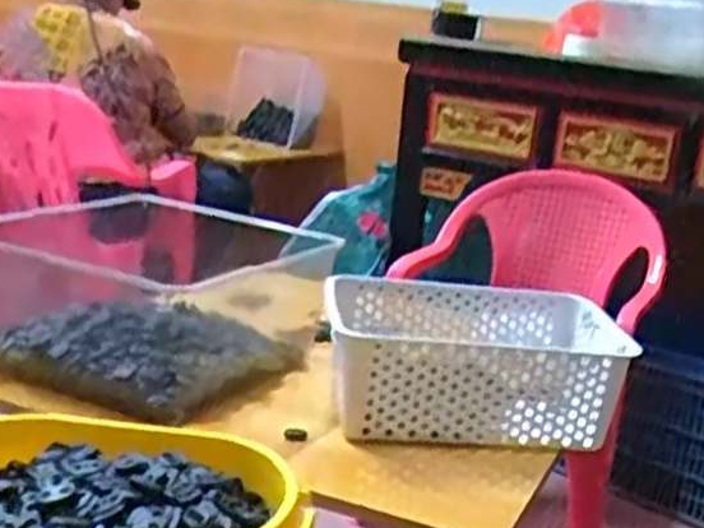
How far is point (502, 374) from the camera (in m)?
0.915
